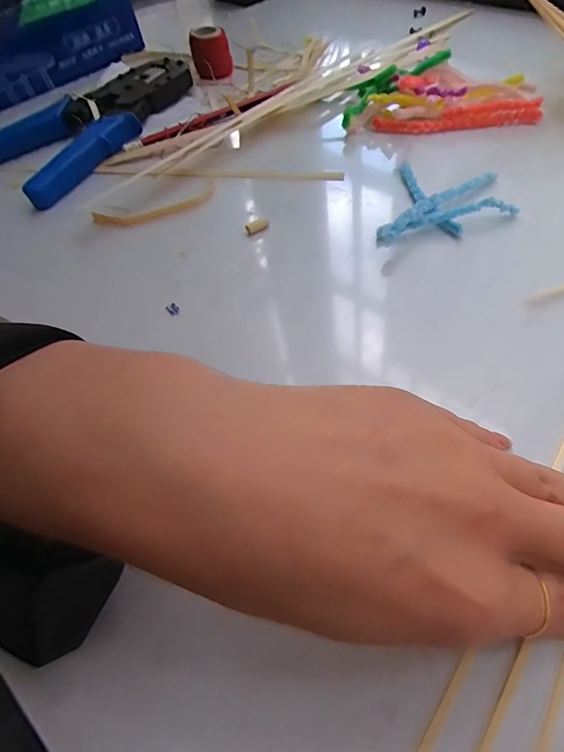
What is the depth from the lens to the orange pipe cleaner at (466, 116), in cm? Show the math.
Edge pixels: (369, 126), (542, 110)
Actual size parallel to the image plane ≈ 13.0 cm
Size in the image = √((542 - 369)² + (126 - 110)²) = 174 px
Focal length ≈ 420 px
Distance from the camera = focal length × actual size / size in the image = 420 × 13.0 / 174 = 31.4 cm
